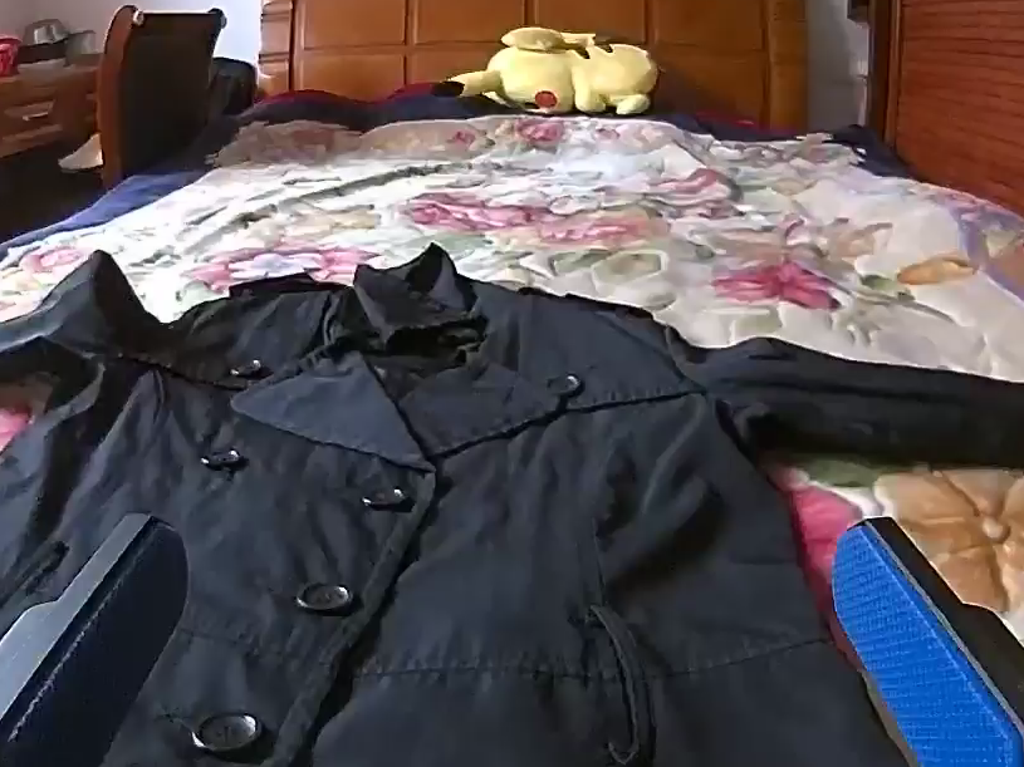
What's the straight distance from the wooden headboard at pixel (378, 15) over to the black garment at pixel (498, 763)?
74.4 inches
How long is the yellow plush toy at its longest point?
14.5 inches
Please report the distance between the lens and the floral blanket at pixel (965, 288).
25.2 inches
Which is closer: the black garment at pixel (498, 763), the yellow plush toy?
the black garment
